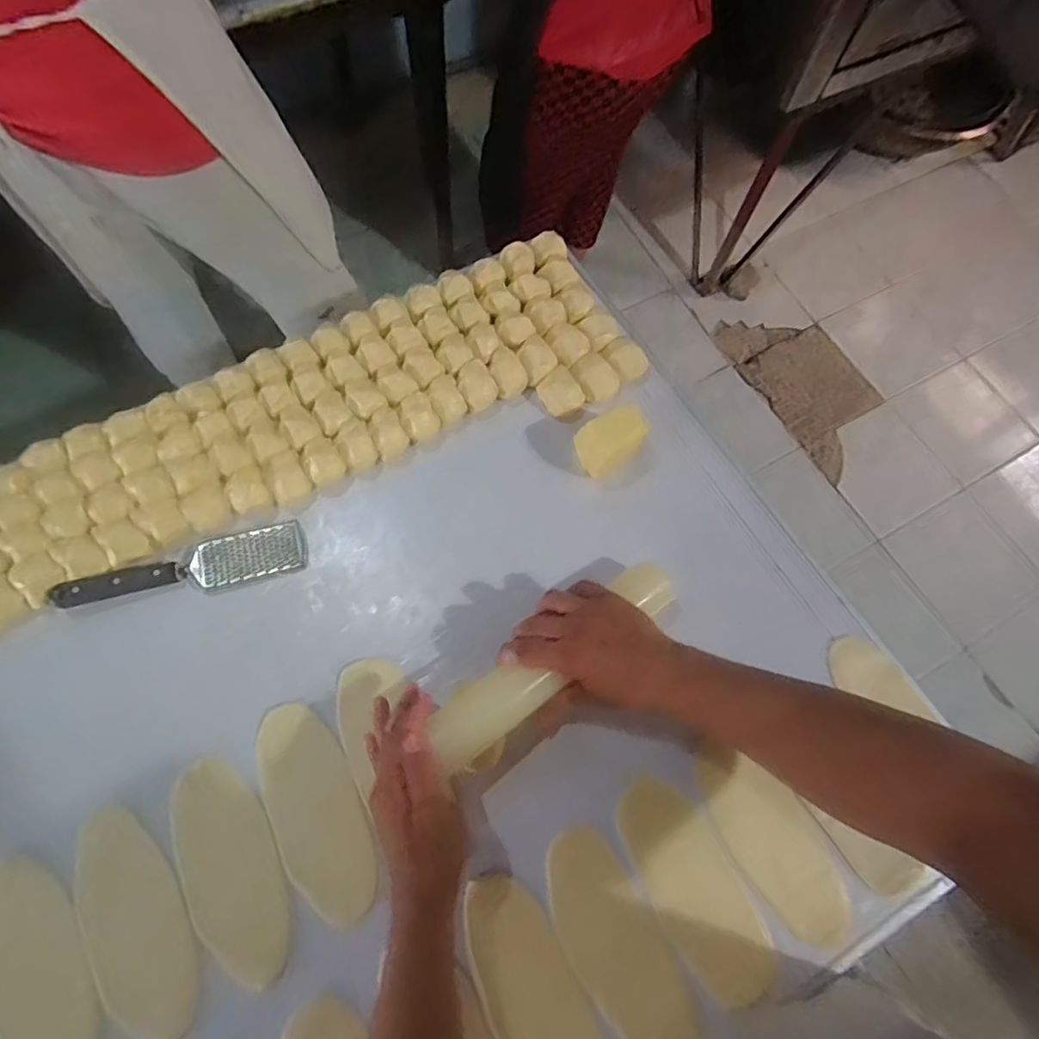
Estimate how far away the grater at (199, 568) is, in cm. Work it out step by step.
Opposite edges: (46, 603), (307, 542)
True size ≈ 26.6 cm
Size in pixels = √((307 − 46)² + (603 − 542)²) = 268 px
Focal length ≈ 580 px
Distance from the camera = focal length × true size ÷ size in pixels = 580 × 26.6 ÷ 268 = 57.6 cm
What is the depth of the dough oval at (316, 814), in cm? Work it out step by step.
Opposite edges: (281, 705), (354, 924)
True size ≈ 20.3 cm
Size in pixels = √((354 − 281)² + (924 − 705)²) = 231 px
Distance from the camera = focal length × true size ÷ size in pixels = 580 × 20.3 ÷ 231 = 51.0 cm
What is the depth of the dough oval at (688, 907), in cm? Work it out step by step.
Opposite edges: (633, 784), (758, 1000)
True size ≈ 21.3 cm
Size in pixels = √((758 − 633)² + (1000 − 784)²) = 250 px
Distance from the camera = focal length × true size ÷ size in pixels = 580 × 21.3 ÷ 250 = 49.4 cm
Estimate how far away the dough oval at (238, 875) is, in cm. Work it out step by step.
Opposite edges: (198, 763), (262, 990)
True size ≈ 20.2 cm
Size in pixels = √((262 − 198)² + (990 − 763)²) = 236 px
Distance from the camera = focal length × true size ÷ size in pixels = 580 × 20.2 ÷ 236 = 49.6 cm
